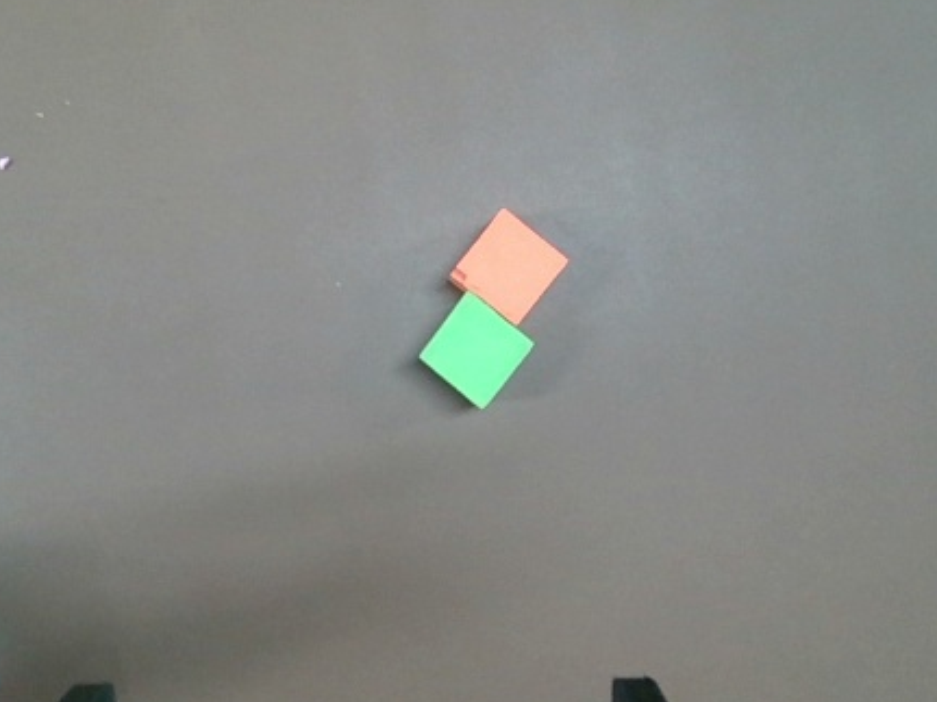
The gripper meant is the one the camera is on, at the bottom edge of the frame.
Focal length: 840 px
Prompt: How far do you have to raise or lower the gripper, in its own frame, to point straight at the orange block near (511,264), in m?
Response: up by 0.095 m

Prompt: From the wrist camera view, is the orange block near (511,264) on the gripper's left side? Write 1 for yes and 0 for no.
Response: 0

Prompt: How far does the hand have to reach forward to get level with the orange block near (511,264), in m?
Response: 0.432 m

